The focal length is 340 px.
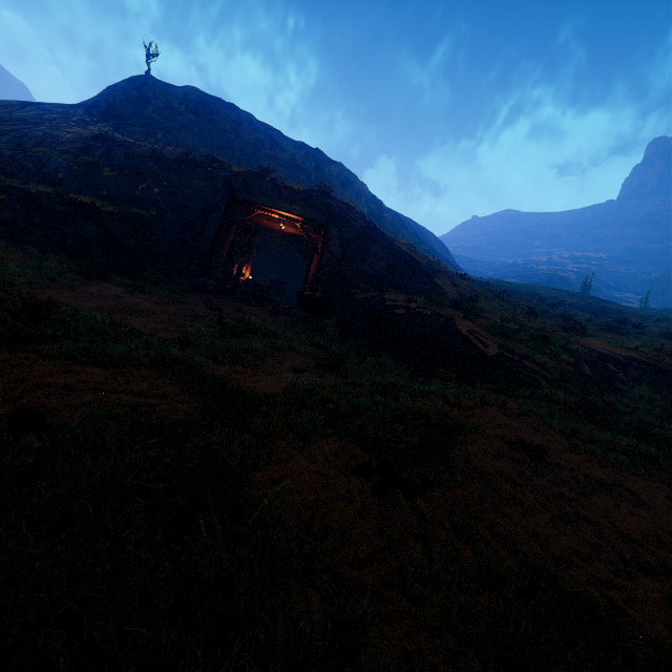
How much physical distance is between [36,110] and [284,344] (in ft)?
132

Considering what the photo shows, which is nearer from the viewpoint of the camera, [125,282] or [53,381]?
[53,381]

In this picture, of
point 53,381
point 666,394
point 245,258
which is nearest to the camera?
point 53,381

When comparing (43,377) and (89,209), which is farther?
(89,209)

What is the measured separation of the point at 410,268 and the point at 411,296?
13.5 ft

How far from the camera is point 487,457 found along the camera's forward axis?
13.6ft

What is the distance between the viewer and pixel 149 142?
32.3 meters

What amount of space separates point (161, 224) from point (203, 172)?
6.04 m

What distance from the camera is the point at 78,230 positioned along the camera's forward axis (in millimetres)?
12234

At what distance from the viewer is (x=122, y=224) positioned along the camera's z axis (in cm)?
1389

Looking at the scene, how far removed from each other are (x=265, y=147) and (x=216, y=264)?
110 feet

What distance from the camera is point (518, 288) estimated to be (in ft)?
163

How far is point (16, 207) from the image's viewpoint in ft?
41.6

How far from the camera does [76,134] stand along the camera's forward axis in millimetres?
22922

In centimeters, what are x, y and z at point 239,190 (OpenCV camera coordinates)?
(-572, -866, 2000)

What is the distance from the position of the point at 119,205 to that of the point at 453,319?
16.2 metres

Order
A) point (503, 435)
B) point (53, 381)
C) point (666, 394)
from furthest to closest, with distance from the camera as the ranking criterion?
point (666, 394)
point (503, 435)
point (53, 381)

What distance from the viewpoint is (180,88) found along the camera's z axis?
135 ft

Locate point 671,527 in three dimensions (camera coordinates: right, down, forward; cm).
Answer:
(350, 200, 351)

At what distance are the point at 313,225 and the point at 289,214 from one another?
137cm

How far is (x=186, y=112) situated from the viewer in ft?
129

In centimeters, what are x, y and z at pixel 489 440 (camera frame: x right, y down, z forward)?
(222, 151, 486)

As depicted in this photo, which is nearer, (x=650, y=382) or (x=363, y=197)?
(x=650, y=382)
